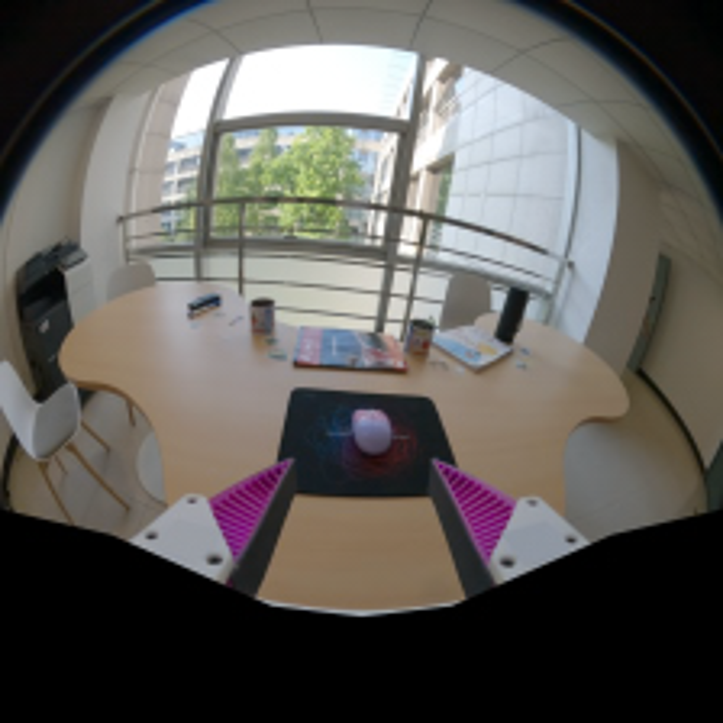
The point at <321, 585> lies at roughly 9.9 inches from the camera.
Between the point at <372, 456> and the point at <466, 401>, the one closer to the camera is the point at <372, 456>.
The real-world distance between the point at <488, 537> and the point at <198, 179> is approximately 96.8 inches.
The distance separating the point at <566, 305> and the point at <369, 266> is roughly 68.3 inches.
From the lens, the point at <566, 305> is about 76.4 inches away.
Of the two, the point at <198, 179> and the point at <488, 537>, the one nearest the camera is the point at <488, 537>.
